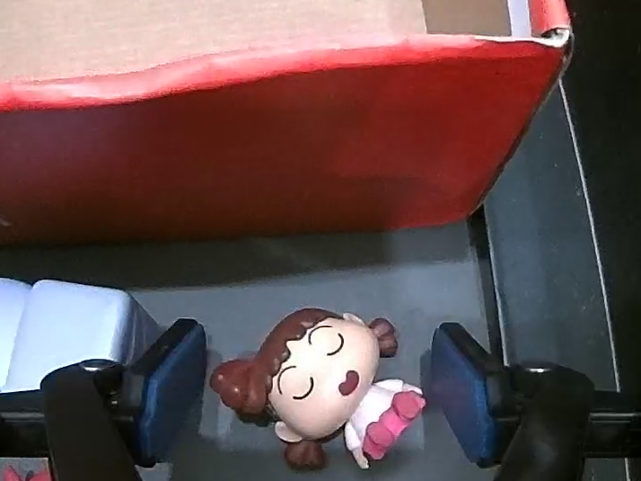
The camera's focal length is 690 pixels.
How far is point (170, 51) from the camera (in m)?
0.221
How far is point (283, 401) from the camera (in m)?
0.154
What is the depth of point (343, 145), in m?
0.130
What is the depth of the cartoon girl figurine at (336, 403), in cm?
16.8
